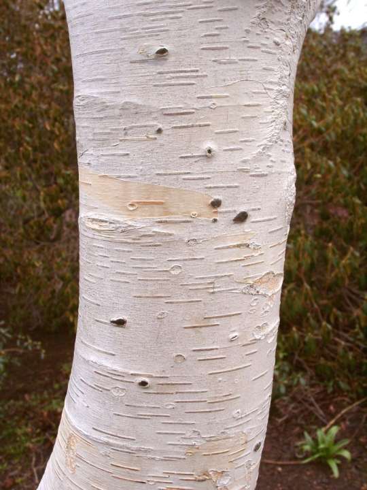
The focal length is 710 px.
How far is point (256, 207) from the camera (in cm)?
132.3
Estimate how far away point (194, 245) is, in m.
1.301
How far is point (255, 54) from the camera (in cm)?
129.7
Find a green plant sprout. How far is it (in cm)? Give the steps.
Pixel: (325, 448)
Edge pixels: (304, 439), (350, 459)
Span in pixels = sqrt((350 - 304)^2 + (459 - 439)^2) = 50 px
Real span ≈ 20.0 cm
Distance from the camera = focal length * real span / span in pixels = 710 * 20.0 / 50 = 284.0 cm
